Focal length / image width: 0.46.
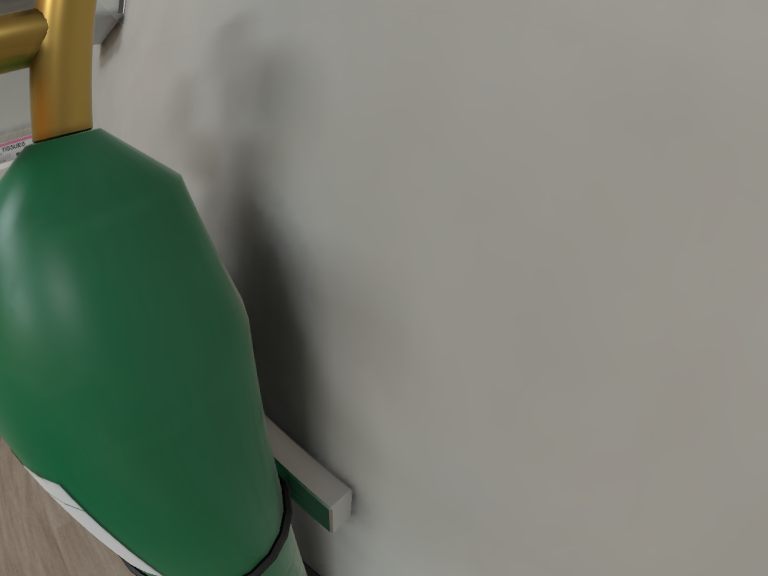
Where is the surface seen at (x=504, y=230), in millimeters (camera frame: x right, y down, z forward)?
(44, -21, 123)

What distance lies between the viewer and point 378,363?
193 mm

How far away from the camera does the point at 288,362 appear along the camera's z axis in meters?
0.260

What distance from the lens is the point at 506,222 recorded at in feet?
0.399

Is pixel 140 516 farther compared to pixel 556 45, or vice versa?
pixel 140 516

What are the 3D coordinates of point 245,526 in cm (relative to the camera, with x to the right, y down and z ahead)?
(-9.2, 15.9, 18.7)

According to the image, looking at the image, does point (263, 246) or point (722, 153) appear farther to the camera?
point (263, 246)

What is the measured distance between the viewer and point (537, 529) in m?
0.158

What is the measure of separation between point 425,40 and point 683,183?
0.104 metres

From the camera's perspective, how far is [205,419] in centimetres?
13.5

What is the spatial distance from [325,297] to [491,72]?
14.5 centimetres

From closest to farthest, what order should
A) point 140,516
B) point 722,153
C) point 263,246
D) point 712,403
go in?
point 722,153, point 712,403, point 140,516, point 263,246

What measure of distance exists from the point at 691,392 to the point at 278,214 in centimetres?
22.5

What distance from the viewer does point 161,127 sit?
0.966ft

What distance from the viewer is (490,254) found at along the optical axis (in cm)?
13.0

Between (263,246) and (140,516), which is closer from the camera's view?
(140,516)

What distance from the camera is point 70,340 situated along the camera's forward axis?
0.292 feet

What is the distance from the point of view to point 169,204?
12.7 cm

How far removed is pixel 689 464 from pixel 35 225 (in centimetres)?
26.4

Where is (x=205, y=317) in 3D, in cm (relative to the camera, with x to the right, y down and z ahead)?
(-7.8, 1.3, 14.1)

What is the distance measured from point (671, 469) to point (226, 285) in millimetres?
227

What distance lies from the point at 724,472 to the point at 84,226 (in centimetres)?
26.2

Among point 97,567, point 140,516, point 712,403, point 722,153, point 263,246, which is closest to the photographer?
point 722,153
